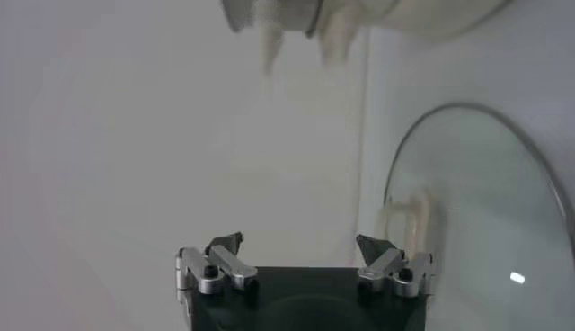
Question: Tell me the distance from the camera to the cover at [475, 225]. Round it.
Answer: The cover at [475, 225] sits about 25 centimetres away.

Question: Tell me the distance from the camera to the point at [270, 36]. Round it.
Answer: The point at [270, 36] sits about 22 centimetres away.

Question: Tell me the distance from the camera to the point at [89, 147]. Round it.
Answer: The point at [89, 147] sits about 54 centimetres away.

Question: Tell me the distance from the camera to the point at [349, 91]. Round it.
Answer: The point at [349, 91] sits about 54 centimetres away.

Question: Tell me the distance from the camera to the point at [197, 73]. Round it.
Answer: The point at [197, 73] sits about 52 centimetres away.

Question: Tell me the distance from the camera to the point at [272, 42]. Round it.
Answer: The point at [272, 42] sits about 23 centimetres away.

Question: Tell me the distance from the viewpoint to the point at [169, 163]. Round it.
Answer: The depth is 55 centimetres.

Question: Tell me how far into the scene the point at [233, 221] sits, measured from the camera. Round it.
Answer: 57 centimetres from the camera.

